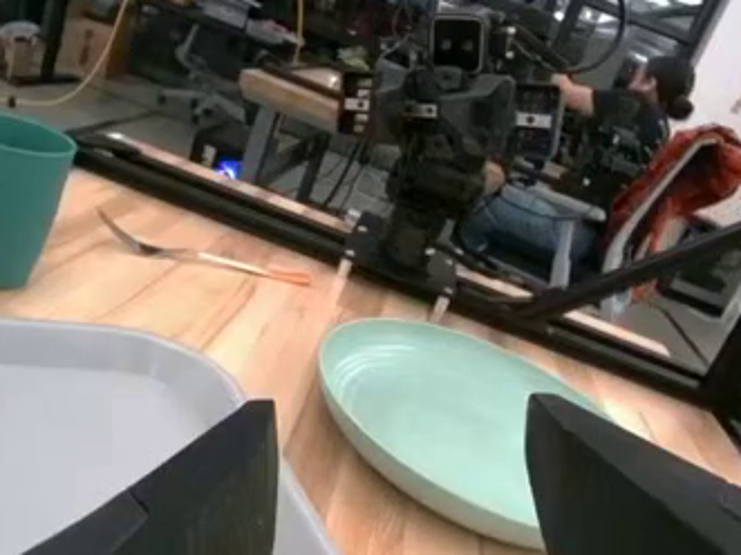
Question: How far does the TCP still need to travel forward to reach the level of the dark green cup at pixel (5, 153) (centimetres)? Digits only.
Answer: 34.4

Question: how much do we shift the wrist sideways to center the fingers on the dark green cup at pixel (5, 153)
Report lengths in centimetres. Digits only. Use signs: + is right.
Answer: -21.0

